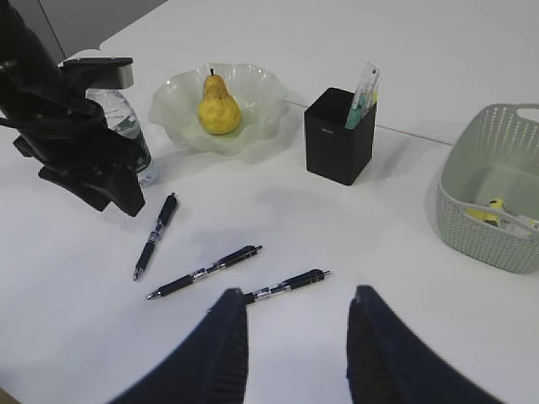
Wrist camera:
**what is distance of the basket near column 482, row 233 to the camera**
Maybe 496 mm.

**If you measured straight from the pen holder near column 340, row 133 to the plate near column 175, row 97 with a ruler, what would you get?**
That's roughly 326 mm.

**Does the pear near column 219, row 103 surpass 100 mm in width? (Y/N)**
N

